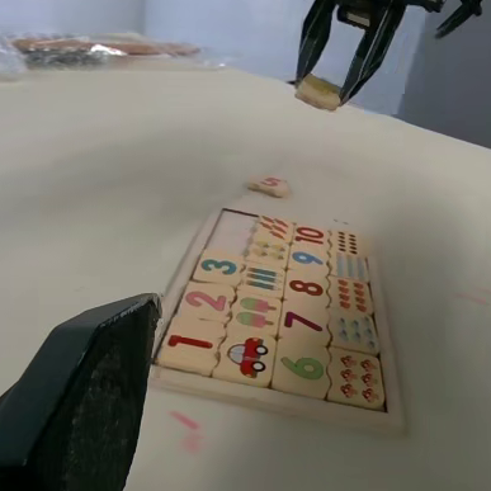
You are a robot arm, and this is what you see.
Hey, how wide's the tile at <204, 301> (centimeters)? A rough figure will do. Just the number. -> 3
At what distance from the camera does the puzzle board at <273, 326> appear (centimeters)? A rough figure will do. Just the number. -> 27
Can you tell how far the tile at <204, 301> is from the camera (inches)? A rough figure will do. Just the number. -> 11
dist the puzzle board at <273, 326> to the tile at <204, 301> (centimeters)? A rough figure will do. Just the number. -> 4
